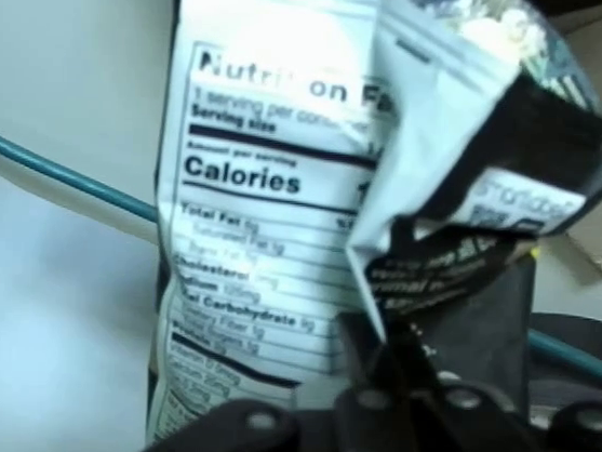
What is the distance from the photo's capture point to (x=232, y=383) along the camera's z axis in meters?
0.170

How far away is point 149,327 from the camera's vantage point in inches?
42.64

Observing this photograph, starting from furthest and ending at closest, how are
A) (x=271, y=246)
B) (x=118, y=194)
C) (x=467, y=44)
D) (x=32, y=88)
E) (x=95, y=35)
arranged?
(x=118, y=194) > (x=32, y=88) > (x=95, y=35) > (x=271, y=246) > (x=467, y=44)

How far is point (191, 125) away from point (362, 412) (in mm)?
63

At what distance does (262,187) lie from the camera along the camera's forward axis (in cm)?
15.4

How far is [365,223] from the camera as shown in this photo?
0.149 m

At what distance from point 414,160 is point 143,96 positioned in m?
0.269

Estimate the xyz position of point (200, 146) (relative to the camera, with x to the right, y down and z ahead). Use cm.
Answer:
(-1.9, -1.5, 15.2)

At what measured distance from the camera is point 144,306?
1091mm

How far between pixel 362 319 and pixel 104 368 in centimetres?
93.0

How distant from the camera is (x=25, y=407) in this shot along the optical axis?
0.962m

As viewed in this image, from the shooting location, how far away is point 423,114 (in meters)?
0.142

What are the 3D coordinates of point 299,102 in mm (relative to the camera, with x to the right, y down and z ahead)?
(0, -23, 148)

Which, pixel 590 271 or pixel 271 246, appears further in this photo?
pixel 590 271

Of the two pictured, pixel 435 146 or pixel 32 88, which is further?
pixel 32 88

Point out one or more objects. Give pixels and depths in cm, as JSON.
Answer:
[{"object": "crumpled silver-white foil packet", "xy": [263, 174], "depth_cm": 15.3}]

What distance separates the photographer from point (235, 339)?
0.166 m

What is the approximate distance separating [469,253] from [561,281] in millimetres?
338
